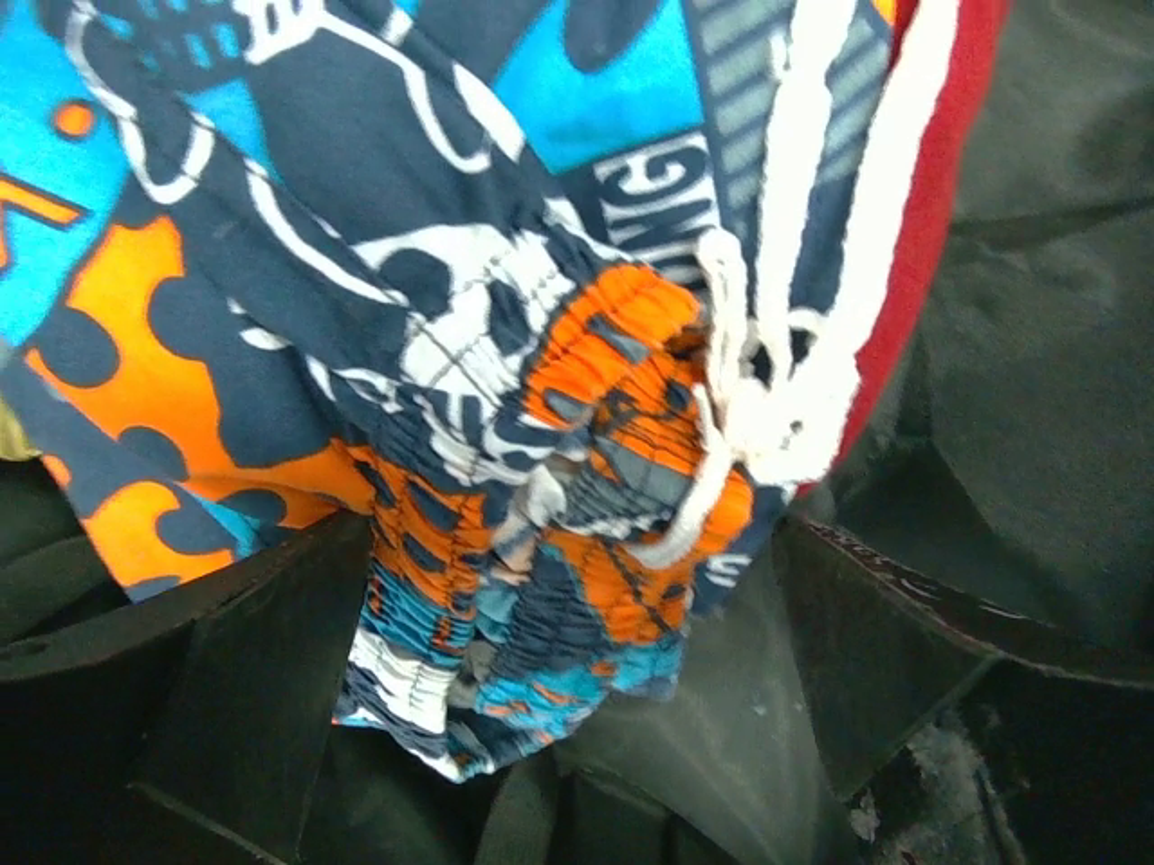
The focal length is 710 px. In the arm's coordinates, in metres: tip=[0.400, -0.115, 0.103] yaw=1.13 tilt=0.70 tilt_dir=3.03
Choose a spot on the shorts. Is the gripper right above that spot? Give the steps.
Shorts: pixel (541, 523)
Spot straight below the gripper: (570, 530)
Error right in the image ≈ 0.002 m
Error up in the image ≈ 0.011 m
Image right, in the arm's axes = (cos(yaw), sin(yaw)) = (cos(1.13), sin(1.13)) = (0.427, 0.904)
Image up, in the arm's axes = (-sin(yaw), cos(yaw)) = (-0.904, 0.427)
Move = error right × image right + error up × image up = 0.002 × (0.427, 0.904) + 0.011 × (-0.904, 0.427) = (-0.009, 0.007) m
New position = tip + move = (0.400, -0.115) + (-0.009, 0.007) = (0.391, -0.108) m
Distance to move = √((-0.009)² + 0.007²) = 0.011 m
Lined up (within 0.02 m)? 0.011 < 0.02, so yes
